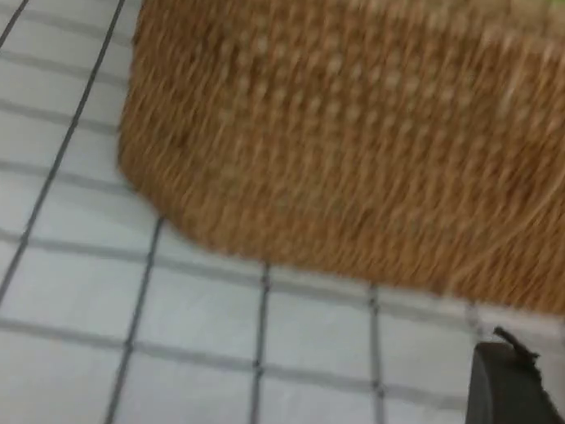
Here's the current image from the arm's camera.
extra camera distance point (x=46, y=21) compared to the basket at (x=429, y=134): 12 centimetres
distant one of point (x=318, y=87), point (x=28, y=95): point (x=28, y=95)
distance from point (x=46, y=21) to the basket at (x=429, y=134): 23 centimetres
